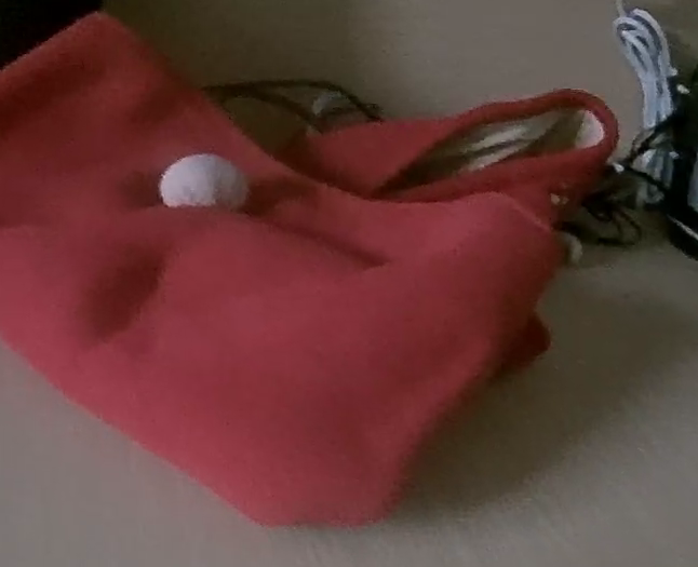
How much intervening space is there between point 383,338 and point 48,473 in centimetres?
15.0

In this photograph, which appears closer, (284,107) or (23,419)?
(23,419)

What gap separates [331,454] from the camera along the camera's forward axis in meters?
0.29

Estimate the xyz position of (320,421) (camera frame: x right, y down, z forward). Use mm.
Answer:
(-11, 52, 301)

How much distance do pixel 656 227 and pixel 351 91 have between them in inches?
12.22

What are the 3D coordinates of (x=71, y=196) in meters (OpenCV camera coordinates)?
(-0.156, -0.054, 0.446)

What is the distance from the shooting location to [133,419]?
323 mm

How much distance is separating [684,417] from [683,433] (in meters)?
0.02

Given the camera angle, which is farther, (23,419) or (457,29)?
(457,29)

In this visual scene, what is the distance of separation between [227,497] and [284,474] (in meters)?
0.03

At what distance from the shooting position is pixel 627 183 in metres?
0.76

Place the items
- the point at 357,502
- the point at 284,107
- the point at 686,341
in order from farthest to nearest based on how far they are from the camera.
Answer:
the point at 284,107 → the point at 686,341 → the point at 357,502

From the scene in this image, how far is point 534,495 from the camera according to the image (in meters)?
0.35

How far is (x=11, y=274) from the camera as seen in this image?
38.6 cm

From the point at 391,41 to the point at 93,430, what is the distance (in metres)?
0.47

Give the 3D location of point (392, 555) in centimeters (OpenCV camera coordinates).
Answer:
(1.8, 10.5, 30.2)

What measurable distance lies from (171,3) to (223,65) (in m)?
0.07

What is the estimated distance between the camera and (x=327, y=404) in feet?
1.00

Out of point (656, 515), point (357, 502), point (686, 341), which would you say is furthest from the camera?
point (686, 341)

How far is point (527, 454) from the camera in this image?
1.234 ft

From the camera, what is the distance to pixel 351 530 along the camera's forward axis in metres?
0.31

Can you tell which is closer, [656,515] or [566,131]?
[656,515]

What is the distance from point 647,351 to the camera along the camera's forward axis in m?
0.50
